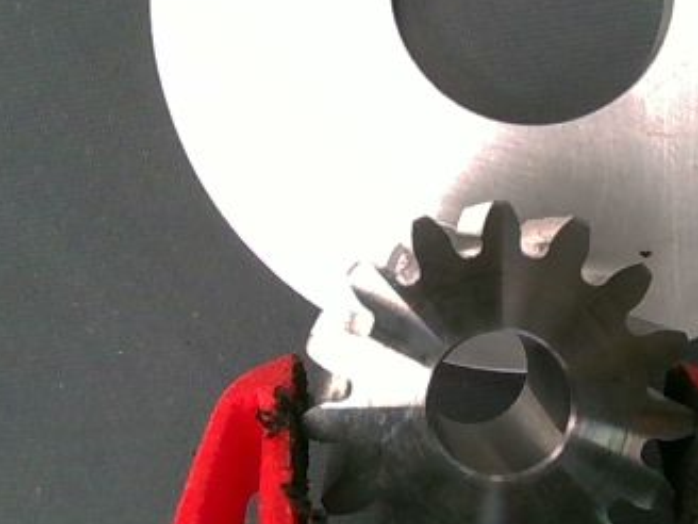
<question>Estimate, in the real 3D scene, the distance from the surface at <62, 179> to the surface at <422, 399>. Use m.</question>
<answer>about 0.095 metres</answer>
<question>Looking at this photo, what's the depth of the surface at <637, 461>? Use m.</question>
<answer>about 0.084 metres</answer>
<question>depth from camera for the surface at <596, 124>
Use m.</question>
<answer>about 0.139 metres</answer>
